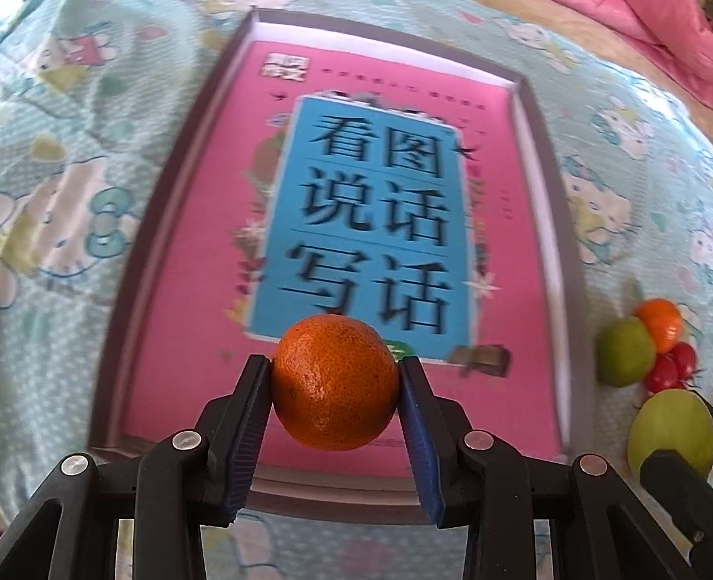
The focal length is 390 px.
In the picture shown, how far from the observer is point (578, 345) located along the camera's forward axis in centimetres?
18.4

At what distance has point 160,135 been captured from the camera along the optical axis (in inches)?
7.82

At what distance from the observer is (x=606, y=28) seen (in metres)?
0.511

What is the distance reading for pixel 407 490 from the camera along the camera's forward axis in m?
0.161

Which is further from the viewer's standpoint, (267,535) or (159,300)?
(159,300)

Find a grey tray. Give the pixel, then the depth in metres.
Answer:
[157,227], 0.167 metres

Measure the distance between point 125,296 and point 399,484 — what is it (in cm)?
14.7

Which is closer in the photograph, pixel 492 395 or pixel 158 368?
pixel 158 368

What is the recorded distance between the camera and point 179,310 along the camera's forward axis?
169 mm

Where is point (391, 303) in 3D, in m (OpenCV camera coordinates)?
(0.018, 0.007, 0.193)

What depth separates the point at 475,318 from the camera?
0.201m

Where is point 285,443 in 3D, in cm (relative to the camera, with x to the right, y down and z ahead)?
(-3.0, 6.8, 15.9)

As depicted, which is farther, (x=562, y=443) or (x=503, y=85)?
(x=503, y=85)

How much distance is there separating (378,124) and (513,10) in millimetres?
359

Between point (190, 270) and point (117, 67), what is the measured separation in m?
0.189

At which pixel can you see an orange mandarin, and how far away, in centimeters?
[334,381], 10.2 centimeters

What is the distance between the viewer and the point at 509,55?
33.8 cm

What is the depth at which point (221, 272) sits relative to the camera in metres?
0.181

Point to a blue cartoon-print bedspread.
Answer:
[0, 214]

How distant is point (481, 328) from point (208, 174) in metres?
0.172
